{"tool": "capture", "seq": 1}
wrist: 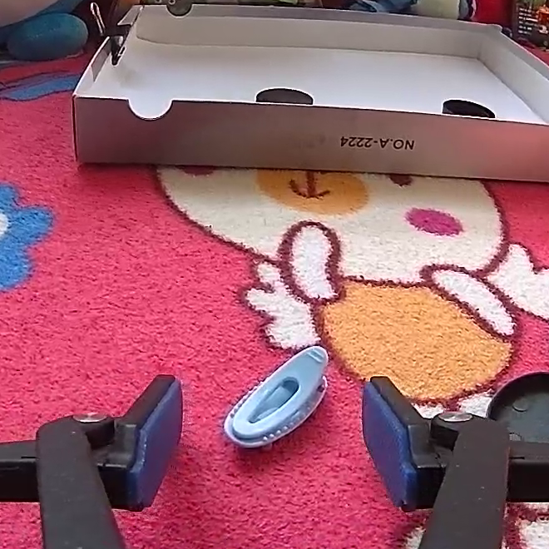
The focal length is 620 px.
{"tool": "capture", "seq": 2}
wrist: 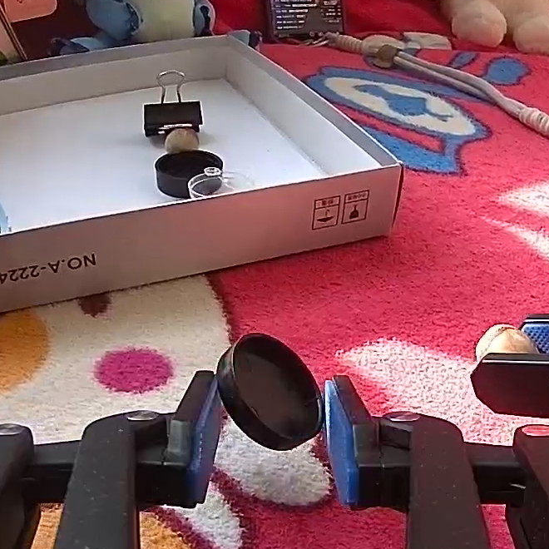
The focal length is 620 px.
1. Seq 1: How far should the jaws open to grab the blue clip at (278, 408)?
about 1.7 cm
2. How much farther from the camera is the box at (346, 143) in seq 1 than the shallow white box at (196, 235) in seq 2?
6.1 cm
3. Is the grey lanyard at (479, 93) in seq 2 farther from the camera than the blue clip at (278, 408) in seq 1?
yes
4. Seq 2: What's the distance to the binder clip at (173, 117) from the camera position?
about 34.0 cm
